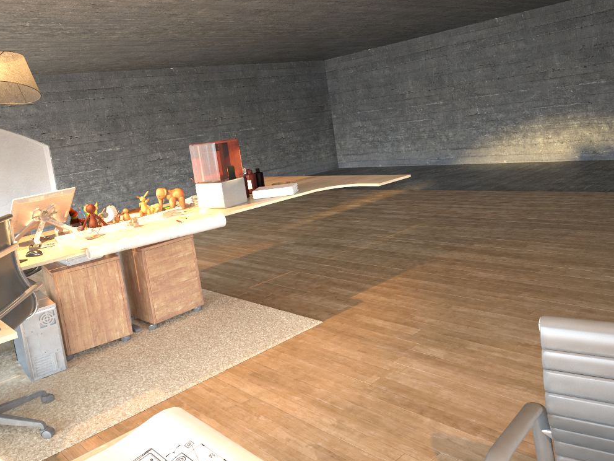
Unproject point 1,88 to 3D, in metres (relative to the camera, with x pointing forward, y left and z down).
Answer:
(3.30, 1.88, -0.87)

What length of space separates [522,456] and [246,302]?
7.83ft

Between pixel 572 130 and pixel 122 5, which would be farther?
pixel 572 130

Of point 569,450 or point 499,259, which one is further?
point 499,259

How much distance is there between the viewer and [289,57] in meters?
11.1

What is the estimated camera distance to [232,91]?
36.2 feet

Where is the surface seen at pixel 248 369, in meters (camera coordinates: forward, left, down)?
(2.99, 0.31, 0.73)

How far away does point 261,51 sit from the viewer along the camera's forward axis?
950cm

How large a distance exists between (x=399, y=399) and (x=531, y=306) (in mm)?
1242

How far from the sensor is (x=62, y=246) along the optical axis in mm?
3161

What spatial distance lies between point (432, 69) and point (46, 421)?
31.5 ft

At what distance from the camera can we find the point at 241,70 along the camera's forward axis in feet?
36.5

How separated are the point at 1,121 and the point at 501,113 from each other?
838 cm

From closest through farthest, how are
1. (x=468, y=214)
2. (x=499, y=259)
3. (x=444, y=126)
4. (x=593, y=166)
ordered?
(x=499, y=259) < (x=468, y=214) < (x=593, y=166) < (x=444, y=126)

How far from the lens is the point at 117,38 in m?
6.40

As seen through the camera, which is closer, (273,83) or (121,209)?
(121,209)

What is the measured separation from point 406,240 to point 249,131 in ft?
22.7

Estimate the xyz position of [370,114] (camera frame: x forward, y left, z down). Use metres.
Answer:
(12.05, -1.42, -2.58)

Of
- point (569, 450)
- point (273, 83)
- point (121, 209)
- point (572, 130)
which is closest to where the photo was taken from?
point (569, 450)

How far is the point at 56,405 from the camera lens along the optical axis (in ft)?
9.47

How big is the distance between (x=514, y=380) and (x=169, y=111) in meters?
8.88

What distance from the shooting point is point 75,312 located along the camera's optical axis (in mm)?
3404

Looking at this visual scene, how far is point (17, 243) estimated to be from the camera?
267cm
